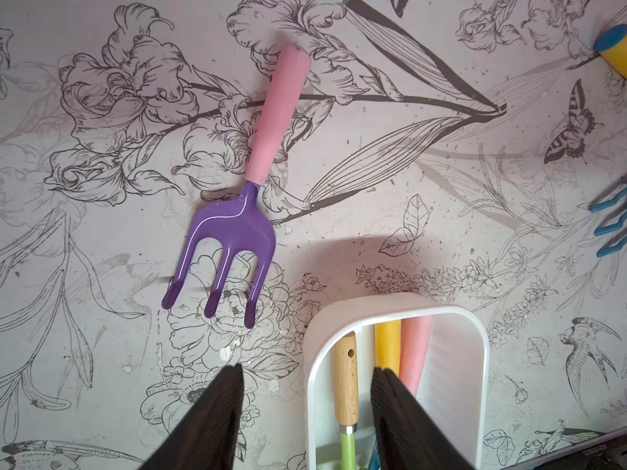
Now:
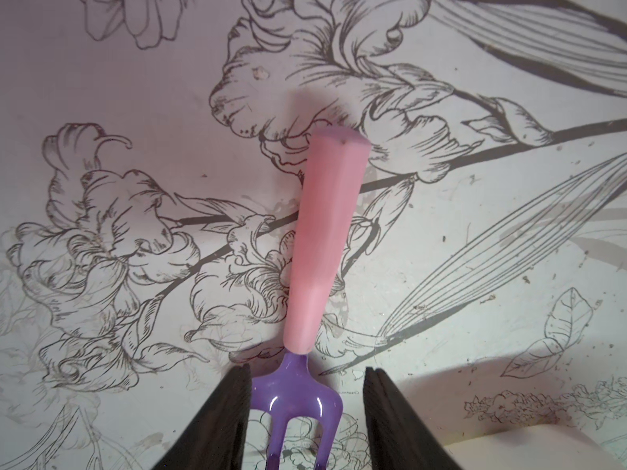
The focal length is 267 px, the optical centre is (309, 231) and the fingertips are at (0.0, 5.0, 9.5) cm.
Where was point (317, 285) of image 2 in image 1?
[273, 138]
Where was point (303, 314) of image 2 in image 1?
[261, 155]
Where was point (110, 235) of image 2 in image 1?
[141, 79]
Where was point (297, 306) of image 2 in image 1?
[258, 150]
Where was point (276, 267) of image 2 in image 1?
[246, 133]
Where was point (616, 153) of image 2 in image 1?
[433, 116]
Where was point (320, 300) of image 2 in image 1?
[273, 151]
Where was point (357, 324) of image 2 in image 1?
[292, 189]
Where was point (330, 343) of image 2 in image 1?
[273, 199]
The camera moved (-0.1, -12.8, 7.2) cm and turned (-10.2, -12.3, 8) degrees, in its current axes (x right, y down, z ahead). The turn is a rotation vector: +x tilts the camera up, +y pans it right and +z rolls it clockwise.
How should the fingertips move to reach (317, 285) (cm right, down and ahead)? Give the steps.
In image 1: (273, 138)
Lens distortion: small
Without the rotation = (273, 138) rotated by (10.2, 12.3, -8) degrees = (313, 84)
Shift in y = 84 - 285 = -201 px
Pixels from centre = 84 - 231 = -147 px
Depth = (focal length * move down - pixels from centre * move ahead) / shift = (267 * (-12.8) - (-147) * 7.2) / (-201) = (-3417.6 - (-1058.4)) / (-201) = -2359.2 / (-201) = 11.7 cm
Right of the camera ≈ 0.4 cm
Down from the camera ≈ 2.2 cm
Offset = (right, down, depth) - fingertips = (0.4, 2.2, 11.7) - (0.0, 5.0, 9.5) = (0.4, -2.8, 2.2) cm
Is that point where the fingertips would close? no
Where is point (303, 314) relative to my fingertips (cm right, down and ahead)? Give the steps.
In image 1: (261, 155)
Lens distortion: small
Without the rotation = (261, 155) rotated by (10.2, 12.3, -8) degrees = (304, 106)
Shift in y = 106 - 314 = -208 px
Pixels from centre = 106 - 231 = -125 px
Depth = (focal length * move down - pixels from centre * move ahead) / shift = (267 * (-12.8) - (-125) * 7.2) / (-208) = (-3417.6 - (-900)) / (-208) = -2517.6 / (-208) = 12.1 cm
Right of the camera ≈ -0.3 cm
Down from the camera ≈ 3.5 cm
Offset = (right, down, depth) - fingertips = (-0.3, 3.5, 12.1) - (0.0, 5.0, 9.5) = (-0.3, -1.5, 2.6) cm
Is that point where the fingertips would close? no
